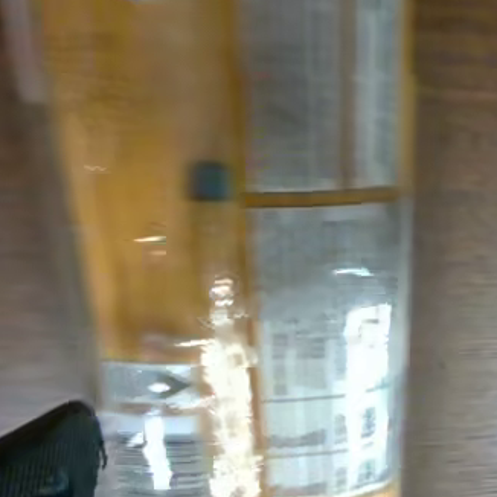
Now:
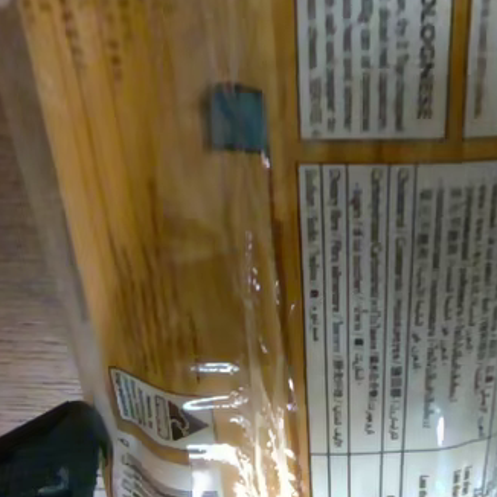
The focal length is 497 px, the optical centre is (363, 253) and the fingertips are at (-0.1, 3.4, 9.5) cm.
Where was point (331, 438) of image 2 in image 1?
[275, 389]
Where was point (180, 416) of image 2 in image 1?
[167, 381]
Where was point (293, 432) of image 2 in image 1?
[250, 385]
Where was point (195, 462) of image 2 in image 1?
[179, 414]
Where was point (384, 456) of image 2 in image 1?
[313, 401]
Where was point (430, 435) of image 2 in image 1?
[345, 385]
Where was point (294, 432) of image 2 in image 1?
[251, 385]
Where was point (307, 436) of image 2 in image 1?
[259, 388]
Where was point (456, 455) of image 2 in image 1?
[363, 399]
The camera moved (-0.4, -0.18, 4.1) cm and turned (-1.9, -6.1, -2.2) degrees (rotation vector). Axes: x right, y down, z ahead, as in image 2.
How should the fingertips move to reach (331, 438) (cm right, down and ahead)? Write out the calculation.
In image 1: (275, 389)
Lens distortion: small
Corrected for the turn = (275, 389) rotated by (1.9, 6.1, 2.2) degrees = (325, 367)
Disparity in y = 367 - 438 = -71 px
Pixels from centre = 367 - 253 = 114 px
Depth = (focal length * move down - pixels from centre * move ahead) / disparity = (497 * (-0.18) - 114 * 4.1) / (-71) = (-89.46 - 467.4) / (-71) = -556.86 / (-71) = 7.8 cm
Right of the camera = (x - centre x) * depth / focal length = (331 - 363) * 7.8 / 497 = -0.5 cm
Down from the camera = (y - centre y) * depth / focal length = (438 - 253) * 7.8 / 497 = 2.9 cm
From the fingertips = (right, down, depth) - fingertips = (-0.5, 2.9, 7.8) - (-0.1, 3.4, 9.5) = (-0.4, -0.5, -1.7) cm
Between the fingers? maybe
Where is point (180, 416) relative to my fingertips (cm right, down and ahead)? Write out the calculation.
In image 1: (167, 381)
Lens distortion: small
Corrected for the turn = (167, 381) rotated by (1.9, 6.1, 2.2) degrees = (223, 353)
Disparity in y = 353 - 416 = -63 px
Pixels from centre = 353 - 253 = 100 px
Depth = (focal length * move down - pixels from centre * move ahead) / disparity = (497 * (-0.18) - 100 * 4.1) / (-63) = (-89.46 - 410) / (-63) = -499.46 / (-63) = 7.9 cm
Right of the camera = (x - centre x) * depth / focal length = (180 - 363) * 7.9 / 497 = -2.9 cm
Down from the camera = (y - centre y) * depth / focal length = (416 - 253) * 7.9 / 497 = 2.6 cm
From the fingertips = (right, down, depth) - fingertips = (-2.9, 2.6, 7.9) - (-0.1, 3.4, 9.5) = (-2.8, -0.8, -1.6) cm
Between the fingers? maybe
